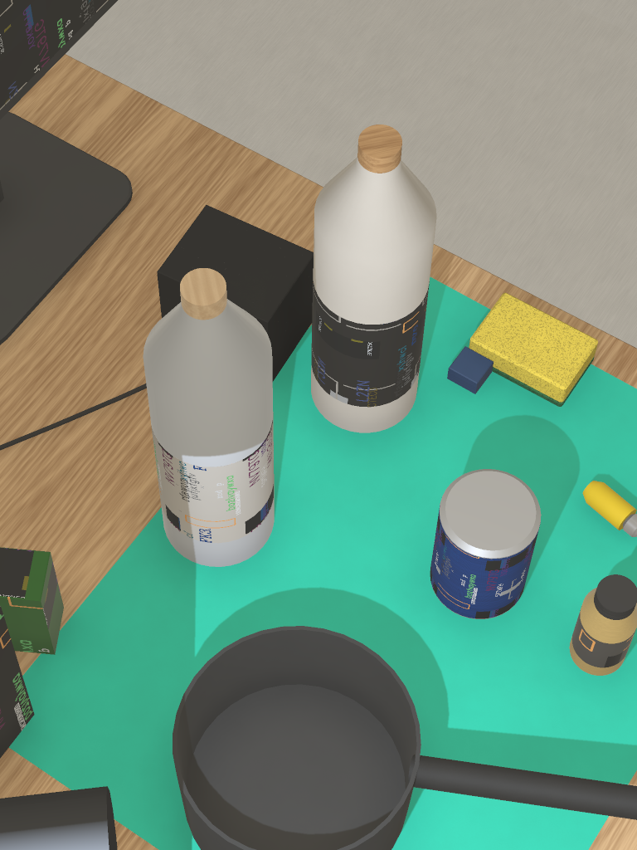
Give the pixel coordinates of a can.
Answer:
(483, 543)

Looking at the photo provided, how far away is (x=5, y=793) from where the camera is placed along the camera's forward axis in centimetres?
130.9

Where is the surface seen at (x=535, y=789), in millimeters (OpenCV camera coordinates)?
(144, 243, 1203)

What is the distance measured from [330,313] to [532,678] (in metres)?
0.314

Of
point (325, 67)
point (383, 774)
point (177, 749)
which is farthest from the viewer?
point (325, 67)

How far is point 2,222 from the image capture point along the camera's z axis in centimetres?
156.7

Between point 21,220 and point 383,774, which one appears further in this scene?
point 21,220

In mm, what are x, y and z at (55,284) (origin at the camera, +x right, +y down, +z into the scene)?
(-224, -120, 1542)

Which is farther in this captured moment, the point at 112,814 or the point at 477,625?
the point at 477,625

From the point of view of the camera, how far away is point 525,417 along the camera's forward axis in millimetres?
1482

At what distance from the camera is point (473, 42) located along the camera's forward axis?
2.929 m

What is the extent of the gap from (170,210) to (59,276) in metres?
0.120

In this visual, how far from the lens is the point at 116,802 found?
1307 mm

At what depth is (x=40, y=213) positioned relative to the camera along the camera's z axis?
5.159 feet

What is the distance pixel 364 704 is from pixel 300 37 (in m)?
1.797

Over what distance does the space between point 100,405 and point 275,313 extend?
0.171 metres

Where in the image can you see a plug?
[611,506]

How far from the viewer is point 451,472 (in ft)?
4.771

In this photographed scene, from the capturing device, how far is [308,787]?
1.310 meters
